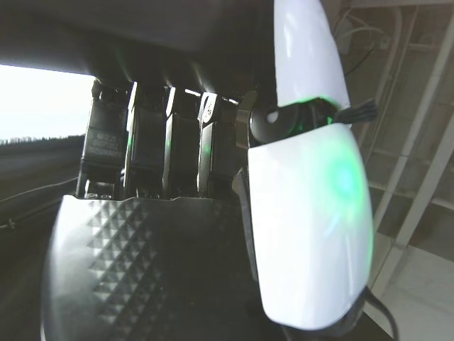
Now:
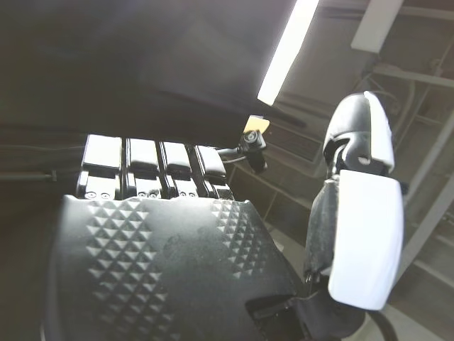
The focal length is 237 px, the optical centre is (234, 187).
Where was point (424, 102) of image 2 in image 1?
[415, 27]
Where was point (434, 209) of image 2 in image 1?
[444, 142]
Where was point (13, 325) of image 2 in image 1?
out of view
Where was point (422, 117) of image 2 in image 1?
[415, 45]
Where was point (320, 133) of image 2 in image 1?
hidden
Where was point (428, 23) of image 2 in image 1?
out of view
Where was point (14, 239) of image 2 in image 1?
out of view
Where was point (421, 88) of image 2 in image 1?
[409, 13]
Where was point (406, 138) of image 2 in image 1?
[402, 73]
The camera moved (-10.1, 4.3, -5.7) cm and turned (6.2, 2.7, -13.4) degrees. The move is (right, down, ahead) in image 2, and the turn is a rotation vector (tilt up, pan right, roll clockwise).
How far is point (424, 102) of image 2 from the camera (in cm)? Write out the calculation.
Same point in image 1: (415, 27)
Lens distortion: too large to triangulate
Depth: about 182.7 cm
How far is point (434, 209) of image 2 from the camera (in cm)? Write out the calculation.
Same point in image 1: (444, 142)
Lens distortion: too large to triangulate
Depth: about 181.2 cm
